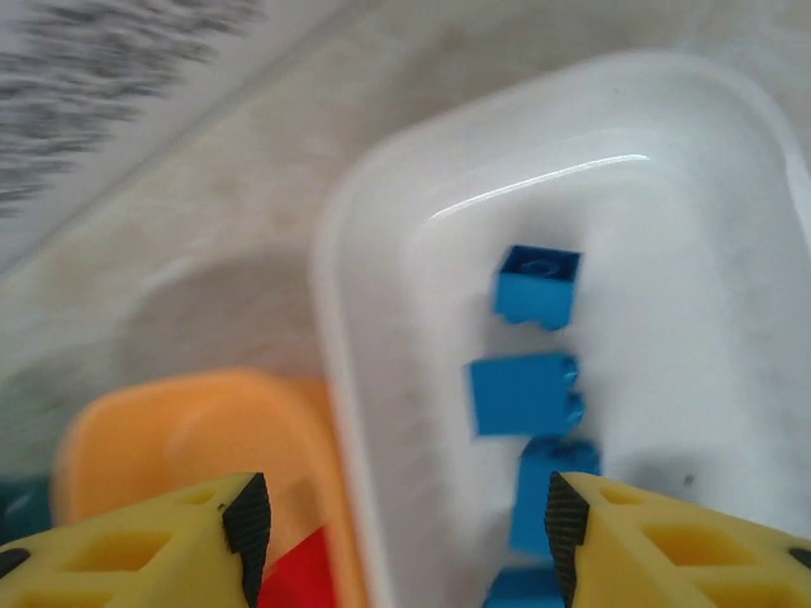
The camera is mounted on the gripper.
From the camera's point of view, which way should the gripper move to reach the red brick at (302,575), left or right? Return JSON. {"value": "left"}
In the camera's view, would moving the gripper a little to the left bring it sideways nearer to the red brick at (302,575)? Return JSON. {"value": "yes"}
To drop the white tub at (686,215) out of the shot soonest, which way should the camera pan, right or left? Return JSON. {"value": "left"}
